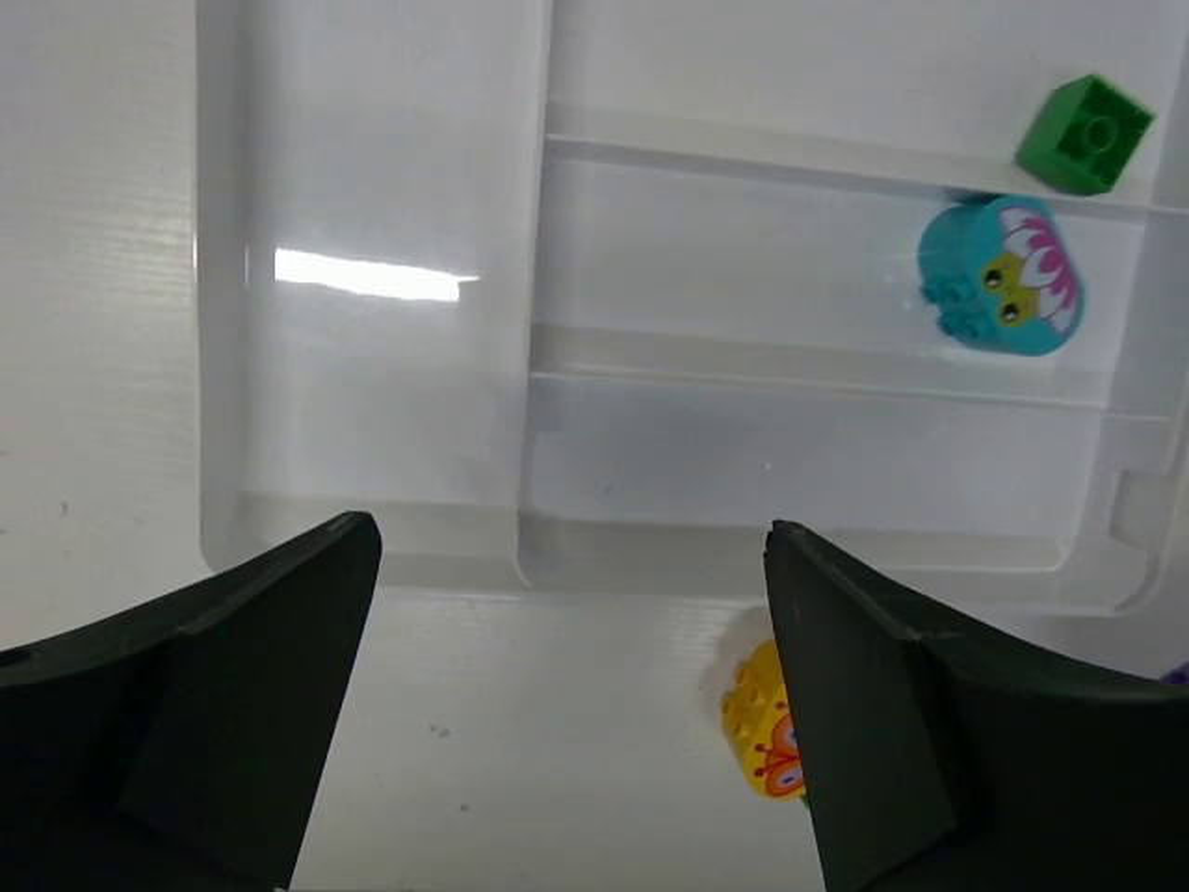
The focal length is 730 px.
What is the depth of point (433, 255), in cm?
27.7
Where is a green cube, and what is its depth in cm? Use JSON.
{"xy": [1084, 132], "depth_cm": 27.5}
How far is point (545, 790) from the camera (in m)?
0.332
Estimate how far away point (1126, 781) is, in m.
0.051
